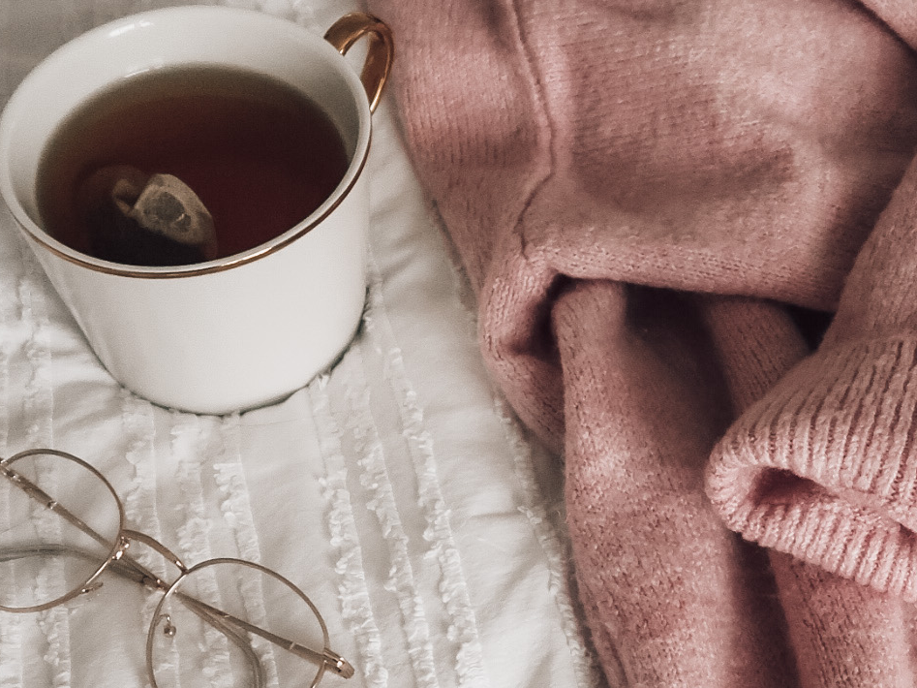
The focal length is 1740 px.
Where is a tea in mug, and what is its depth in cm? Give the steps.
Position in the image: (194, 148)
Opposite edges: (35, 192), (340, 140)
Span in pixels = sqrt((340 - 35)**2 + (192 - 140)**2) = 309 px
Real span ~ 8.5 cm
Depth = focal length * real span / span in pixels = 1740 * 8.5 / 309 = 47.9 cm
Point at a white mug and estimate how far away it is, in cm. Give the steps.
Position in the image: (239, 292)
Opposite edges: (189, 13), (230, 413)
Span in pixels = sqrt((230 - 189)**2 + (413 - 13)**2) = 402 px
Real span ~ 11.0 cm
Depth = focal length * real span / span in pixels = 1740 * 11.0 / 402 = 47.6 cm
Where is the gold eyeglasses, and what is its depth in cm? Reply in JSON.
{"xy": [194, 625], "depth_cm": 46.7}
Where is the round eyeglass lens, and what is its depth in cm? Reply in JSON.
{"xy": [235, 650], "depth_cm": 46.3}
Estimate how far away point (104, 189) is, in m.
0.476
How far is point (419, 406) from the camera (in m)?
0.507
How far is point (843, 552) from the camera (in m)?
0.438
